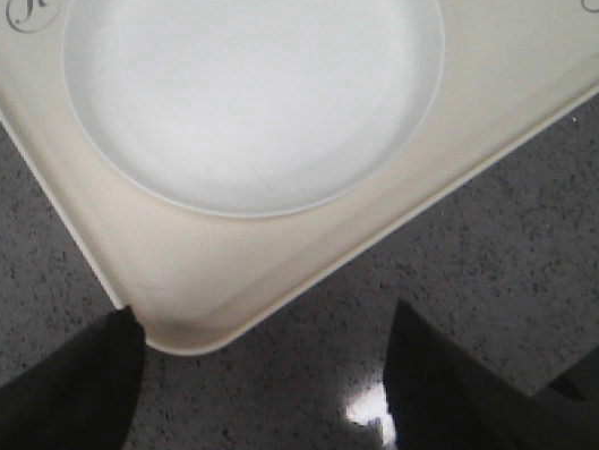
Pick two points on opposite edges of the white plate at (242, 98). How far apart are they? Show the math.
Actual size ≈ 17.6 cm
Edges: (70, 98), (431, 98)
Size in the image = 431 - 70 = 361 px
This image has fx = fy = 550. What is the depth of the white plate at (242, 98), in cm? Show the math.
Distance from the camera = focal length · actual size / size in the image = 550 · 17.6 / 361 = 26.8 cm
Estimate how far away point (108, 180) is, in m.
0.28
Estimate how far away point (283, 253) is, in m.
0.26
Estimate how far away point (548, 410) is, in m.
0.08
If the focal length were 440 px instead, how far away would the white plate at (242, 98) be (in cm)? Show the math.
Distance from the camera = focal length · actual size / size in the image = 440 · 17.6 / 361 = 21.5 cm
